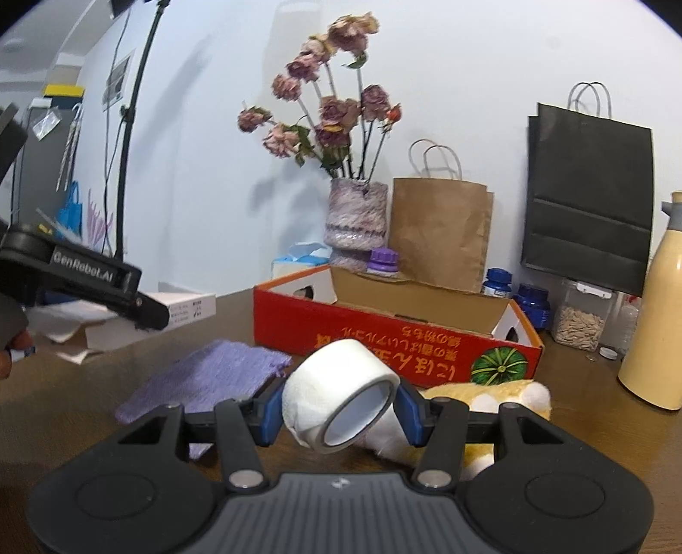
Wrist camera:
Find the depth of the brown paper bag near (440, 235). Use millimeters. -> 602 mm or so.
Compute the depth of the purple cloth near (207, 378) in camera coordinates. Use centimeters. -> Depth: 23.8 cm.
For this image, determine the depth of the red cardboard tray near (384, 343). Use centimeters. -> Roughly 31.7 cm.
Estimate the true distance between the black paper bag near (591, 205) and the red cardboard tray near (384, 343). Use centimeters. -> The distance is about 45.8 cm.
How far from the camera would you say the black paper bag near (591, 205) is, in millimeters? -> Approximately 427 mm.
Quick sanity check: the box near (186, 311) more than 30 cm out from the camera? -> No
